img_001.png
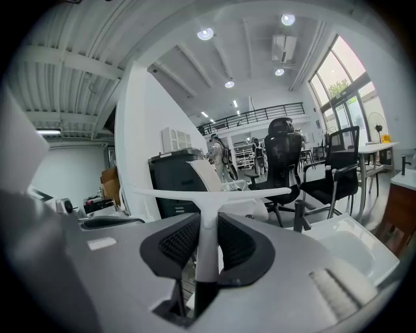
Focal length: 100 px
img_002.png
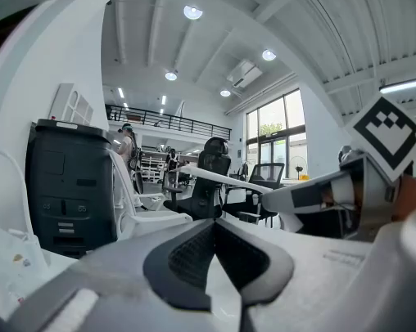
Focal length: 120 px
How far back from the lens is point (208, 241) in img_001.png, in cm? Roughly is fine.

9 cm.

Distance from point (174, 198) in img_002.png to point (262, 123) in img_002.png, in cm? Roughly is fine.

528 cm.

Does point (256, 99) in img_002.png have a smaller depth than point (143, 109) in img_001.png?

No.

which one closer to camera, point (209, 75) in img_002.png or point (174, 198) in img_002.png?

Point (174, 198) in img_002.png.

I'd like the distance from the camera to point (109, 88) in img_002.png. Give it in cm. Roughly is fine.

405 cm.

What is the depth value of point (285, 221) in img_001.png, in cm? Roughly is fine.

80 cm.

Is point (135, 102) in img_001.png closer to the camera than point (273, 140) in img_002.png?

Yes.

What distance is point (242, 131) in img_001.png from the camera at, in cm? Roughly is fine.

529 cm.

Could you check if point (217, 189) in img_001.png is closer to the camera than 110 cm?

Yes.

